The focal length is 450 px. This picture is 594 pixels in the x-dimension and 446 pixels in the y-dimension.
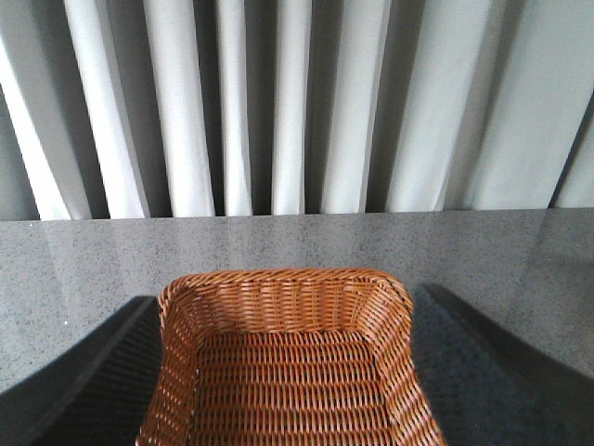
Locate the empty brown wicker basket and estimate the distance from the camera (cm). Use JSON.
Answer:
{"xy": [277, 278], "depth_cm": 46.5}

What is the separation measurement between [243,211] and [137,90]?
222 millimetres

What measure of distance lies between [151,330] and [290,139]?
543 mm

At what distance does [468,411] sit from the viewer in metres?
0.08

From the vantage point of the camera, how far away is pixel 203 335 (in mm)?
465

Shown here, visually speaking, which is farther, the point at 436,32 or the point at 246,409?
the point at 436,32

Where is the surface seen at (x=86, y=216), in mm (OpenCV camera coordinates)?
(-310, 20, 673)

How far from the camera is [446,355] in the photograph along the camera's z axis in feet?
0.30

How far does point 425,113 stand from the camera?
24.61 inches

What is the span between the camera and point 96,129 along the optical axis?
0.60 metres

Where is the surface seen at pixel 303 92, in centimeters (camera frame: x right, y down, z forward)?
(0.8, -14.3, 59.3)

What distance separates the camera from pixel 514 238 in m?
0.66

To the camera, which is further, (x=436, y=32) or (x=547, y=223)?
(x=547, y=223)

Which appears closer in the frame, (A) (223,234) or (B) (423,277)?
(B) (423,277)

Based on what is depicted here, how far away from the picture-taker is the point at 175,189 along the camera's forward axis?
663 millimetres

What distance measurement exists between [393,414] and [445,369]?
1.124 ft

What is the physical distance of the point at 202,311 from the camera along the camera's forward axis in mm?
466

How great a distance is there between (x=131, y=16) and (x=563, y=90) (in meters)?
0.57
